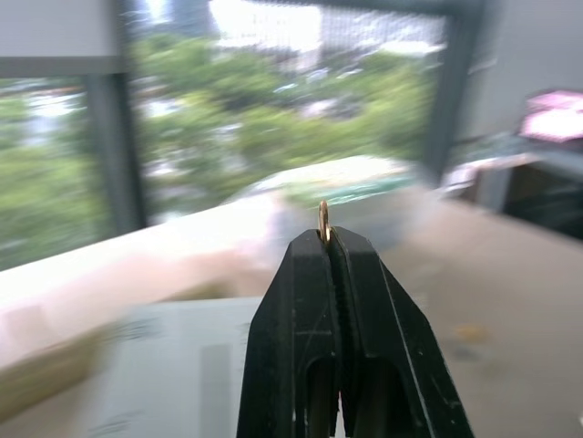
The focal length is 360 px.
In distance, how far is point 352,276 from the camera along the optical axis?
0.233 ft

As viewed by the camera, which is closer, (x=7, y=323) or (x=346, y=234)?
(x=346, y=234)

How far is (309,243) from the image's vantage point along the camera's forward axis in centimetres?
8.6

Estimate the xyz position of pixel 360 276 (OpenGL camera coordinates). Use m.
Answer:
(0.014, -0.011, -0.072)

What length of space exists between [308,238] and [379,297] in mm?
27

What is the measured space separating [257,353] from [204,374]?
6.14 inches

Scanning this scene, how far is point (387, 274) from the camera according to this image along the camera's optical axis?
0.073 m

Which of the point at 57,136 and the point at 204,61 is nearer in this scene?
the point at 57,136

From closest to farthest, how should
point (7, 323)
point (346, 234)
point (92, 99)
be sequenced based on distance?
point (346, 234), point (7, 323), point (92, 99)

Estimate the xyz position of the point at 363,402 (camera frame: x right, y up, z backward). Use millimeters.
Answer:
(12, -32, -61)

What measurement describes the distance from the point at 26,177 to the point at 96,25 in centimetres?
37.5

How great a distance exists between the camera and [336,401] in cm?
6.2

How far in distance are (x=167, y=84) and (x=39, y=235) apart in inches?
18.26

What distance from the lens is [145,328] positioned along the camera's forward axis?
22.4 cm

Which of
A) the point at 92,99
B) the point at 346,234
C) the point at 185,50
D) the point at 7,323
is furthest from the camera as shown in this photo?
the point at 185,50

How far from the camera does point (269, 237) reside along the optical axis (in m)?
0.472

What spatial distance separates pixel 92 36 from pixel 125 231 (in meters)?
0.390

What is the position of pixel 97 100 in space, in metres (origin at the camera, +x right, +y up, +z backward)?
(-0.389, 0.237, -0.712)

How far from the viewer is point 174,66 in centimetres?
82.7

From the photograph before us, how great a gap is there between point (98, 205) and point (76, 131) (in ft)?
0.573

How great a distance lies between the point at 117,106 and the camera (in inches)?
28.64

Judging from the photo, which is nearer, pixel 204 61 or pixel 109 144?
pixel 109 144

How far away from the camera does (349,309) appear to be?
66 millimetres
